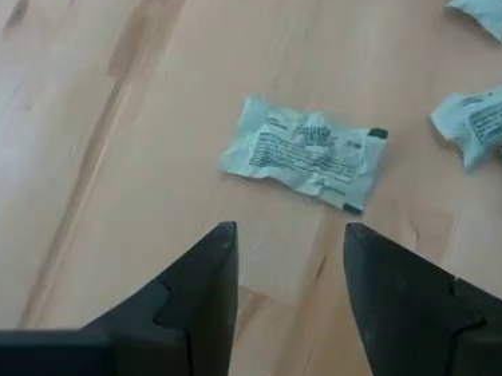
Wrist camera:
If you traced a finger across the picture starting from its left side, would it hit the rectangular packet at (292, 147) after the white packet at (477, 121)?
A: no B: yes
A: no
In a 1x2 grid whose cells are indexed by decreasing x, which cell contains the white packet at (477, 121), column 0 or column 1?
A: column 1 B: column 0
B: column 0
